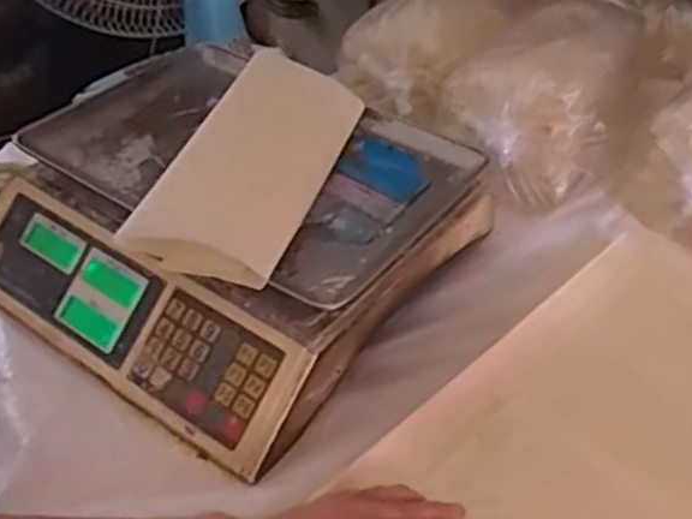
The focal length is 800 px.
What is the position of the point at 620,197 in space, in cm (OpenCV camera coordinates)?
(25.8, -5.8, 74.5)

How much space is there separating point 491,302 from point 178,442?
0.903ft

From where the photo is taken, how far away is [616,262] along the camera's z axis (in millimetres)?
670

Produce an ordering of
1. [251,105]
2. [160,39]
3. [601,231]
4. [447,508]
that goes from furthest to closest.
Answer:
[160,39]
[601,231]
[251,105]
[447,508]

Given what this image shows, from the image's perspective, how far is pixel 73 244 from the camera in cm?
63.7

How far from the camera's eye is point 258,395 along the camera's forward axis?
54.9 centimetres

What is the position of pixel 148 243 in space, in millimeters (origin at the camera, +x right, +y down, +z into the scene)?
(-133, -11, 545)

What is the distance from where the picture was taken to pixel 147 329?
0.592m

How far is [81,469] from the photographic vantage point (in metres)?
0.530

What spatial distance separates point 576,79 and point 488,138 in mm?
96

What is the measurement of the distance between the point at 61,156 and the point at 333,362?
29.1 cm

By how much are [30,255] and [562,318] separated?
0.427 m

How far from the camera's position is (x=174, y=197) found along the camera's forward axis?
1.859 feet

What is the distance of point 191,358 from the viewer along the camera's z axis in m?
0.573

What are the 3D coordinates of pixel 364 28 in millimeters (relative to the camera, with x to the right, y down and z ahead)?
(19, -240, 832)

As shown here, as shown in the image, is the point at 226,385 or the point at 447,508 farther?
the point at 226,385

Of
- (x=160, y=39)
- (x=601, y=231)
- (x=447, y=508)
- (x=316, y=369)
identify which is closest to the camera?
(x=447, y=508)

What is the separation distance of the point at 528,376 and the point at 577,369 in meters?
0.037

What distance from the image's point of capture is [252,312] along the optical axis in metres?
0.570

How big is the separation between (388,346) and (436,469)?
0.133 metres

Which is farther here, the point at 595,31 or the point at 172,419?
the point at 595,31

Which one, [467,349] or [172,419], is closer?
[172,419]

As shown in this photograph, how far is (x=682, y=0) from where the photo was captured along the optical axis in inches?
39.64
